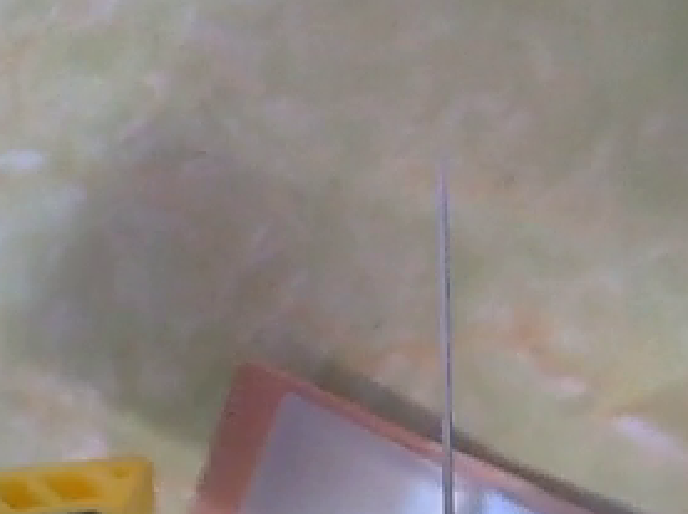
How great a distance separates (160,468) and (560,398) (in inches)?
4.98

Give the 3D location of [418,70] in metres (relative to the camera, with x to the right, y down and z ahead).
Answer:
(0.021, -0.052, 0.267)

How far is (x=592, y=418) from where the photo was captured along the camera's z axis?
228 mm

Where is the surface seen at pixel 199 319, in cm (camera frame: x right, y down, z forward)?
(-4.2, 1.8, 29.5)

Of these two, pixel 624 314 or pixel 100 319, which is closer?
pixel 624 314

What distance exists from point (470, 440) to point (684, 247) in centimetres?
7.2

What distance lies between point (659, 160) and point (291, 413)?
0.392 feet

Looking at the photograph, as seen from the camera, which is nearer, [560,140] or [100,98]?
[560,140]

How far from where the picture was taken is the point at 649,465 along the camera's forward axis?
21.9 centimetres

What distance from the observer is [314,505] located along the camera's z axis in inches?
10.20

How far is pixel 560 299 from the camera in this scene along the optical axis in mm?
236

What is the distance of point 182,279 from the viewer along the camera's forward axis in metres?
0.301

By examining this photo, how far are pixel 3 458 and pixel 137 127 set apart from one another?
0.117 meters

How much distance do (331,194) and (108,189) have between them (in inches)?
3.41

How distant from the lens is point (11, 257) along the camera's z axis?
0.342m

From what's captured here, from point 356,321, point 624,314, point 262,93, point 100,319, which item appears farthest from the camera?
point 100,319

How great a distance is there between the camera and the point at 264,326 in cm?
28.2

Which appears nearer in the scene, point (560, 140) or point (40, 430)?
point (560, 140)

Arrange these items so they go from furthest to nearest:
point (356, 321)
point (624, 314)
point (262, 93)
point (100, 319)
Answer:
point (100, 319), point (262, 93), point (356, 321), point (624, 314)

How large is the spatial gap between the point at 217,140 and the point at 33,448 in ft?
0.384

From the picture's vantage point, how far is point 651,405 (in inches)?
8.68

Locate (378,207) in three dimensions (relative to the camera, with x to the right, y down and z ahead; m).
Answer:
(0.010, -0.014, 0.267)

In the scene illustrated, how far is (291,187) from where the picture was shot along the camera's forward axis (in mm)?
284
